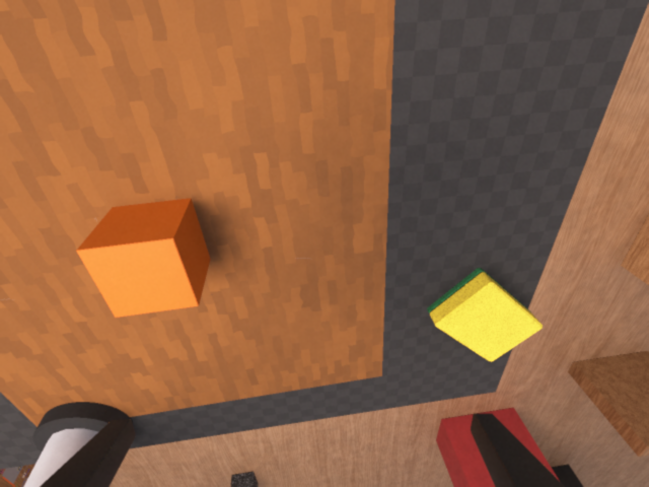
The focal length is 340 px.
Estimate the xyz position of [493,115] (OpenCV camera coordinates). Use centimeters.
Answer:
(12.0, -9.1, 24.2)

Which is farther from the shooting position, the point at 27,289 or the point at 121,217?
the point at 27,289

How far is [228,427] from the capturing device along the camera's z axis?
0.415 meters

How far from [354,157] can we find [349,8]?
8.9cm

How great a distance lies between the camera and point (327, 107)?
224mm

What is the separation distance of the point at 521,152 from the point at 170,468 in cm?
224.1

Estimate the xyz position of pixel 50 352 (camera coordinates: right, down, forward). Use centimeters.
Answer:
(-25.0, 9.9, 31.1)

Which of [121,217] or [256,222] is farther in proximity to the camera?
[256,222]

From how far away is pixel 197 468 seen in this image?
1.863m

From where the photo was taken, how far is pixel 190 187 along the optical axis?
0.242 metres

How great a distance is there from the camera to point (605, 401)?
1587 mm

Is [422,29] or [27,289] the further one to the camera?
[27,289]

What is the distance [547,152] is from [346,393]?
0.322 meters

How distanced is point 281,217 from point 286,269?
0.167 ft

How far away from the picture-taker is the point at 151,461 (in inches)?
69.44

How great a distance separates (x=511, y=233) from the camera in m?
0.304

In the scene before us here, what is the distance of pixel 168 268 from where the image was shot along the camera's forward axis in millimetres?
212

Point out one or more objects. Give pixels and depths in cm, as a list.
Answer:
- block (148,257): 20.6 cm
- sponge (484,316): 32.4 cm
